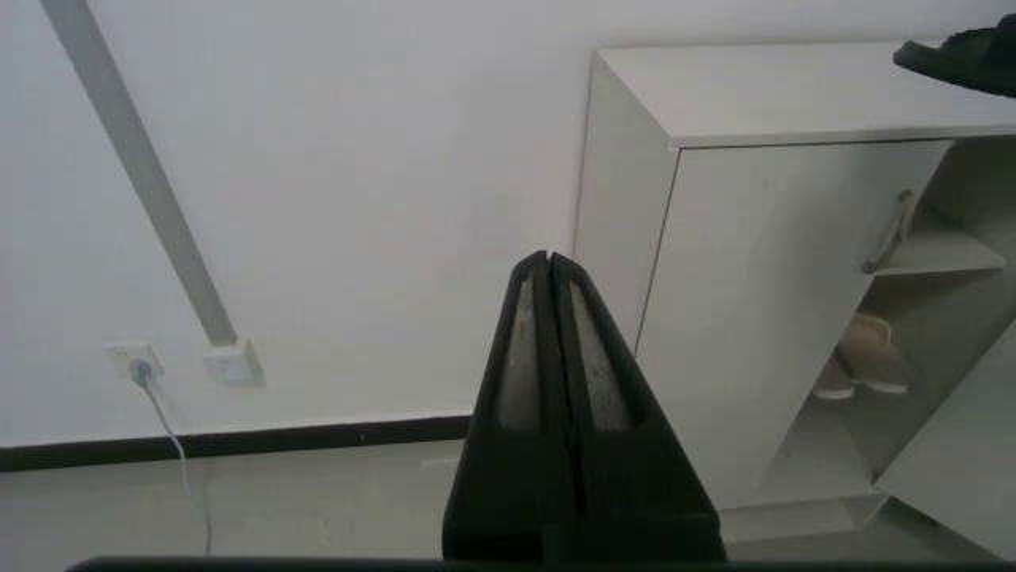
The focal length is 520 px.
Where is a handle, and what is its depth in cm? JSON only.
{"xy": [897, 231], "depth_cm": 51.3}
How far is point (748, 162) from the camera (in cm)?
43.9
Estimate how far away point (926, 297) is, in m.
0.798
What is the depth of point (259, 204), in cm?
75.4
